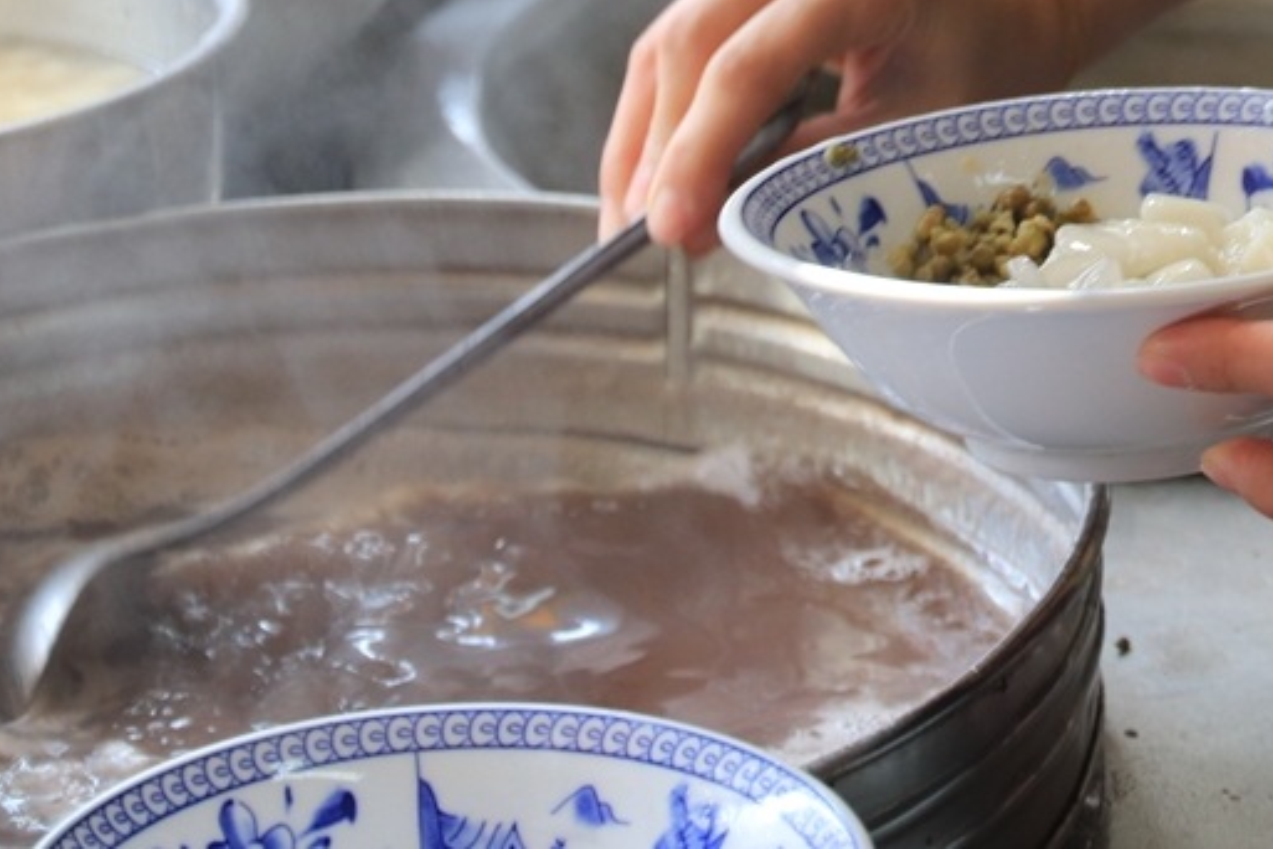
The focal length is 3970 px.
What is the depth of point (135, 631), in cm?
95.2
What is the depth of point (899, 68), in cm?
100.3
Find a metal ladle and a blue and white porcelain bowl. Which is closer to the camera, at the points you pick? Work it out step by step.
Metal ladle: pixel (336, 448), depth ≈ 94.6 cm
Blue and white porcelain bowl: pixel (1060, 336), depth ≈ 81.5 cm
Compare the depths: 81.5 < 94.6
Closer to the camera: blue and white porcelain bowl
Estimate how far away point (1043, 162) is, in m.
0.928
